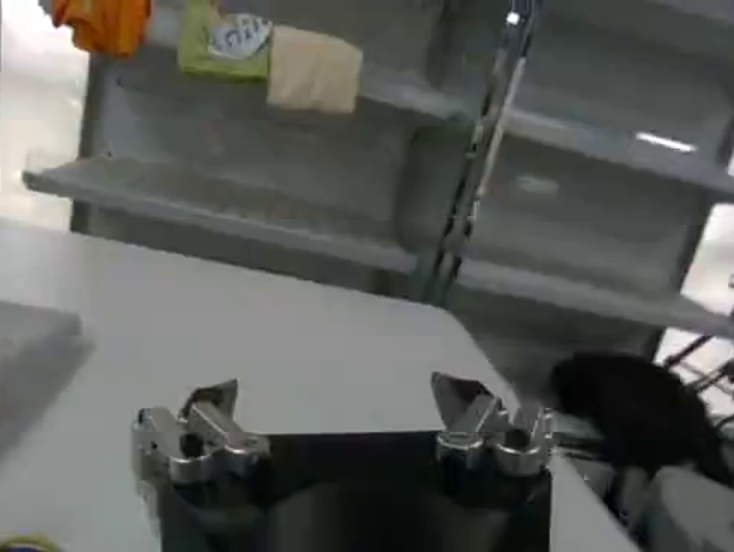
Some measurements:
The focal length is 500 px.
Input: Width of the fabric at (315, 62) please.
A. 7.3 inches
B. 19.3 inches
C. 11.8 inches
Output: A.
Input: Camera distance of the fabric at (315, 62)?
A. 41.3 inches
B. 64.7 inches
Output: A.
